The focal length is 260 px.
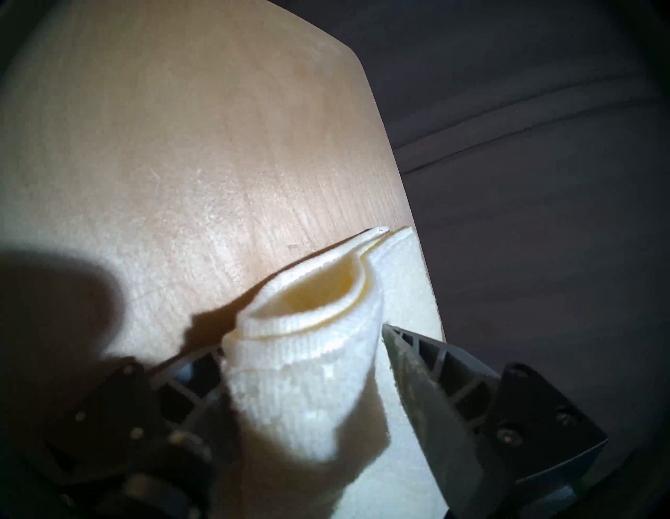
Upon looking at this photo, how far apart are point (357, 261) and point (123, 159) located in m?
0.106

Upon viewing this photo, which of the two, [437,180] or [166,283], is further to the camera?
[437,180]

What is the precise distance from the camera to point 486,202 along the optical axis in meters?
0.683

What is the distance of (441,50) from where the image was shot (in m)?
0.607

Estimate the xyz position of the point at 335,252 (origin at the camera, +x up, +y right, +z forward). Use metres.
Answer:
(0.003, 0.003, 0.136)

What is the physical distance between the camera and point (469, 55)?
574 millimetres

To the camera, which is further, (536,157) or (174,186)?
(536,157)

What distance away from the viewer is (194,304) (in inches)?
3.41

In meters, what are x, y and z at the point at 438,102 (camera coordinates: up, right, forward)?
(0.436, 0.303, 0.662)

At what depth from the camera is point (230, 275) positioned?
3.93 inches

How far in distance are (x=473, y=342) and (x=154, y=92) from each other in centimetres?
98.1

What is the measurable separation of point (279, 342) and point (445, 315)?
89.5 centimetres

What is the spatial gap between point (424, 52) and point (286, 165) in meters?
0.783

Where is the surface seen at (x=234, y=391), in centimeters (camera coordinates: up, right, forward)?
(-4.1, -2.9, 7.4)

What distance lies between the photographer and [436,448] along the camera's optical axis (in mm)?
70

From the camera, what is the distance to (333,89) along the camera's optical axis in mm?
192

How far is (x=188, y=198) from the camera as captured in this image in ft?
0.299

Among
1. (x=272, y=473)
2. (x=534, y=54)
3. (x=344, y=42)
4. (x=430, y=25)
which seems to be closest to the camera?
(x=272, y=473)

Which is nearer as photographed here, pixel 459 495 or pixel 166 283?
pixel 459 495

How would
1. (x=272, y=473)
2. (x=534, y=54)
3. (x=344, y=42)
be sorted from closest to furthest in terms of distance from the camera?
(x=272, y=473), (x=534, y=54), (x=344, y=42)

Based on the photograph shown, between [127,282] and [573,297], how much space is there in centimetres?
91.4

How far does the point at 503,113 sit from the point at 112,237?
81.7cm

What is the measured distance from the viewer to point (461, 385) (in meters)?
0.076
